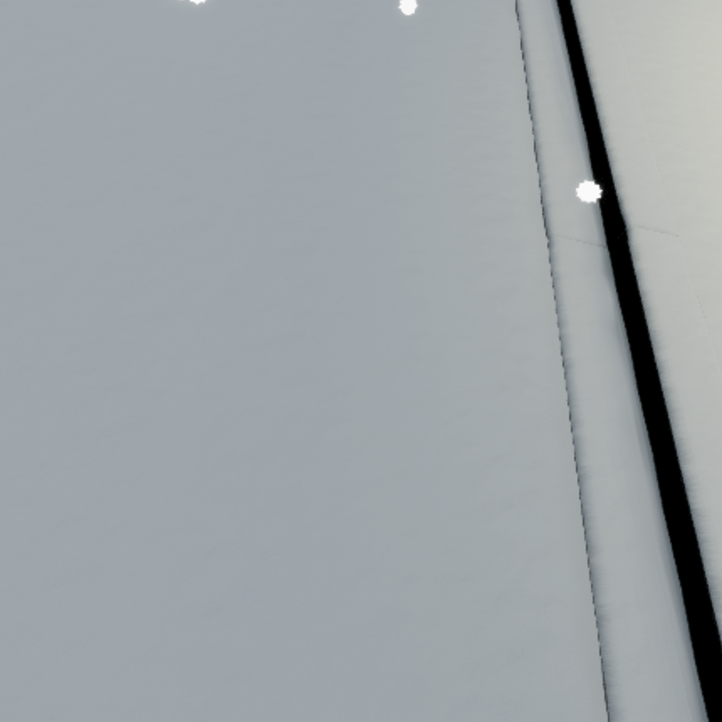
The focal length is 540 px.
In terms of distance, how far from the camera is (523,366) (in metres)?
3.14

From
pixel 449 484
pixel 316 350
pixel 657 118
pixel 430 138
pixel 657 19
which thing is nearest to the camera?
pixel 449 484

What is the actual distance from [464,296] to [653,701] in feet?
6.88

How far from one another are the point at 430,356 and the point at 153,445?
152cm

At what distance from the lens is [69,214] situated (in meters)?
2.91

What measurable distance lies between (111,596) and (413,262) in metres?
2.38

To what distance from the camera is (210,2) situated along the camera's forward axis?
4.19 meters

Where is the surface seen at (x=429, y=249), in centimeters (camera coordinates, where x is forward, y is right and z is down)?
(341, 41, -71)

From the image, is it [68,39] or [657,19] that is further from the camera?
[657,19]

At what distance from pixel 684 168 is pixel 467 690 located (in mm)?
3757

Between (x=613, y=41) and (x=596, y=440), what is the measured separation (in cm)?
375

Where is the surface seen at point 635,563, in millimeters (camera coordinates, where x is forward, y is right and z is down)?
(2630, 1256, 932)

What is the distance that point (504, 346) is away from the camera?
3177mm

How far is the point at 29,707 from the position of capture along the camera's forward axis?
6.14 feet

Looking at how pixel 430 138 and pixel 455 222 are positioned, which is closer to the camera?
pixel 455 222

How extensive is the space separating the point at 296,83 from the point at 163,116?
1.06 metres

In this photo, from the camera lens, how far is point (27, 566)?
2065mm

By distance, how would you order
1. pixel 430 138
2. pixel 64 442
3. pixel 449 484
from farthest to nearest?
1. pixel 430 138
2. pixel 449 484
3. pixel 64 442

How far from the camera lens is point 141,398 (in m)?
2.50

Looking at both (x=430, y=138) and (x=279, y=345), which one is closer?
(x=279, y=345)

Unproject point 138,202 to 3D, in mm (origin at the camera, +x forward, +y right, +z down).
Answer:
(3038, -1318, -936)

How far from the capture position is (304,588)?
7.52 feet

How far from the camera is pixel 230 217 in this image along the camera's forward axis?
316 centimetres
